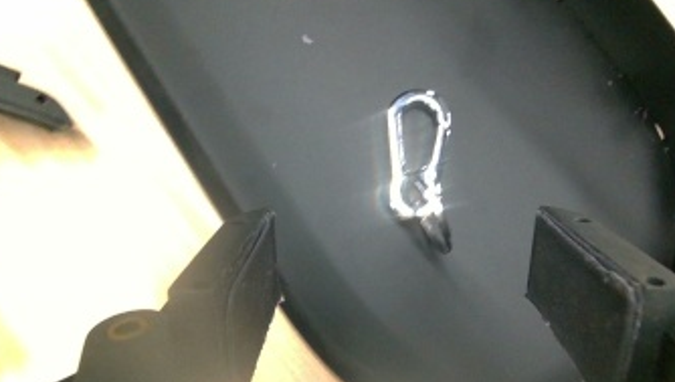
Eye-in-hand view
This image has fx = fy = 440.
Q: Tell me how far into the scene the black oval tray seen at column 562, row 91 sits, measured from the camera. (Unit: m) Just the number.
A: 0.164
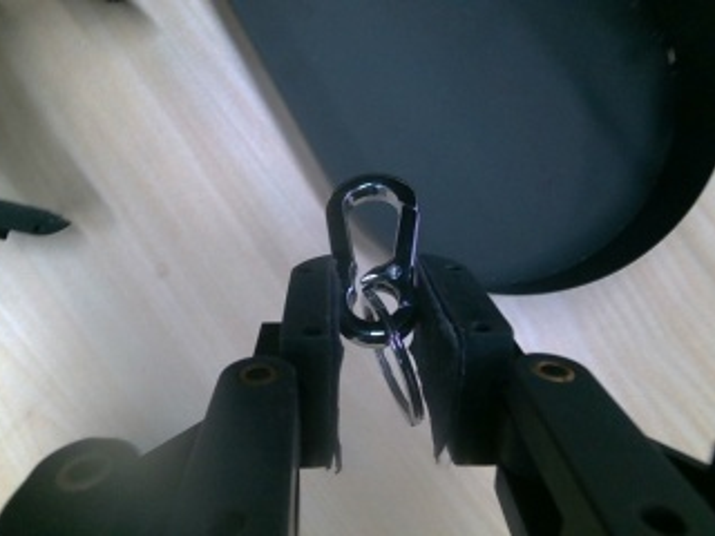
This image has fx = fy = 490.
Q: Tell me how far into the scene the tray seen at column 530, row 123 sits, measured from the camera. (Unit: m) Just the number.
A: 0.204
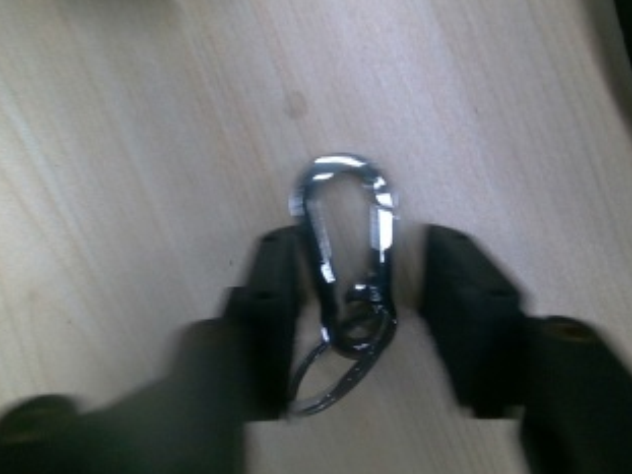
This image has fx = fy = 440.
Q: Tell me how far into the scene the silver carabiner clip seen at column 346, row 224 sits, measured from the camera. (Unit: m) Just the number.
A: 0.109
